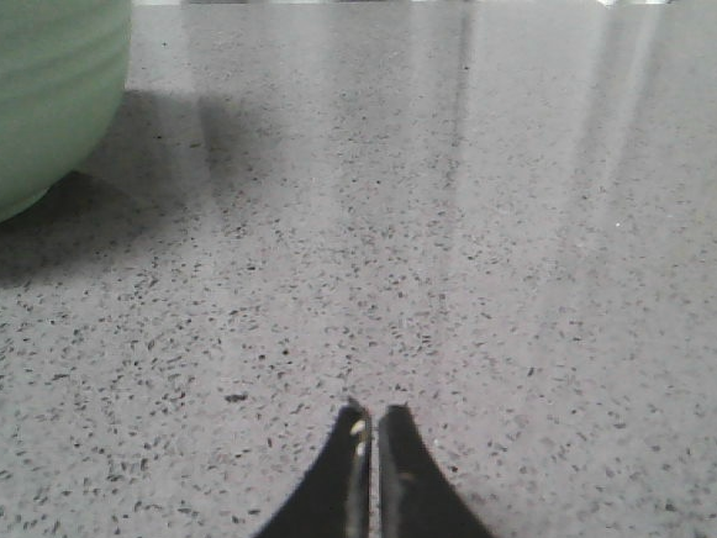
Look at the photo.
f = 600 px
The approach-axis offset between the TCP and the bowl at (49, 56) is 11.3 cm.
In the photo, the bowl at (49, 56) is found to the left of the gripper.
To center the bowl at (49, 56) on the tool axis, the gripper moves 10.4 cm to the left and 7.0 cm up.
